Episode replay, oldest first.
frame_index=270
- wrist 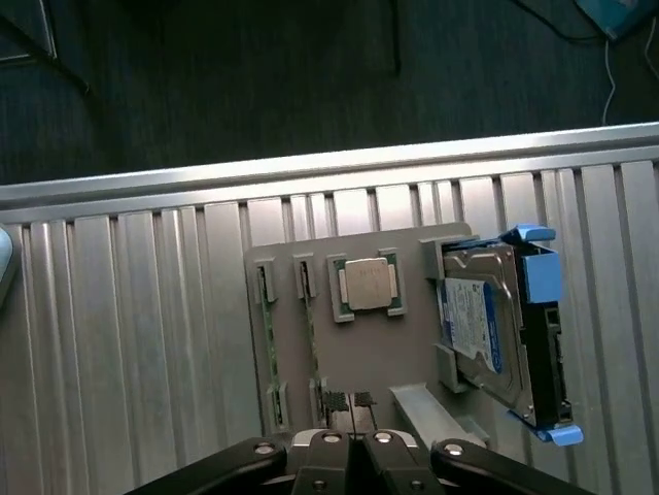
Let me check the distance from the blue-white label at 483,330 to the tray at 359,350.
Straight line: 12.5 cm.
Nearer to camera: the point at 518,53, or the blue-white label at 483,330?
The blue-white label at 483,330 is in front.
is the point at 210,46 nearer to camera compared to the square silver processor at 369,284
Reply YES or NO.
NO.
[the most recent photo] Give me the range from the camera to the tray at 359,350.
The depth is 36.4 cm.
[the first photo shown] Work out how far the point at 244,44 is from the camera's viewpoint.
Looks like 125.0 cm.
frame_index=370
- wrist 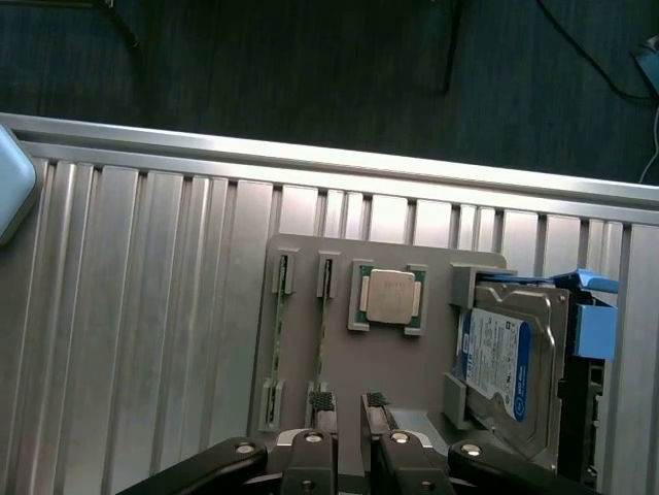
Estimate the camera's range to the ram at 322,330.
33.1 cm from the camera.
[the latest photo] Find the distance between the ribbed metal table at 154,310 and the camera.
Somewhere near 35.0 cm.
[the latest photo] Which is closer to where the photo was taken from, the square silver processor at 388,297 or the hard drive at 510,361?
The closer one is the hard drive.
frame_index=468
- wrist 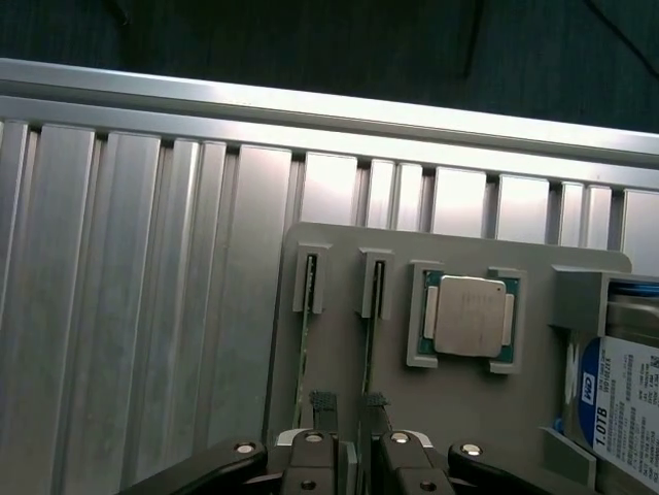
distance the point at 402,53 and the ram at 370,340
Around 110.8 cm, point to point.
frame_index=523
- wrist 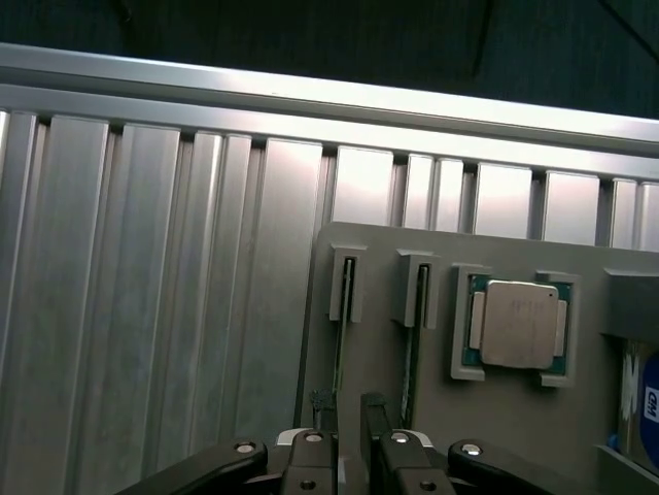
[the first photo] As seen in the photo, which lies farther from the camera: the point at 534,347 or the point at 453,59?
That's the point at 453,59.
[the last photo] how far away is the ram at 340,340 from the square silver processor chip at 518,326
About 9.0 cm apart.
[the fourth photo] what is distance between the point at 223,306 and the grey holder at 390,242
Roughly 9.7 cm in a straight line.
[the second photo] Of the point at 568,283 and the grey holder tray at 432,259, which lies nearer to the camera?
It looks like the point at 568,283 is nearer.
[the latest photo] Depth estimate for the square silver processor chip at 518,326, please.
Close to 20.3 cm.
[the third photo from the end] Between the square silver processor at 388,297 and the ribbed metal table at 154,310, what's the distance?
roughly 20.1 cm
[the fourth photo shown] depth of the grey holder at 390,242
Looks like 21.8 cm.
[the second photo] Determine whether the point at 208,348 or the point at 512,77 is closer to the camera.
The point at 208,348 is the nearer one.
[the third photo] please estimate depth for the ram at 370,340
Roughly 21.7 cm.
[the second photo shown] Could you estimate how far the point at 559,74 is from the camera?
127.9 cm, roughly.
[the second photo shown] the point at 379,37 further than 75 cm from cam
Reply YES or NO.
YES.
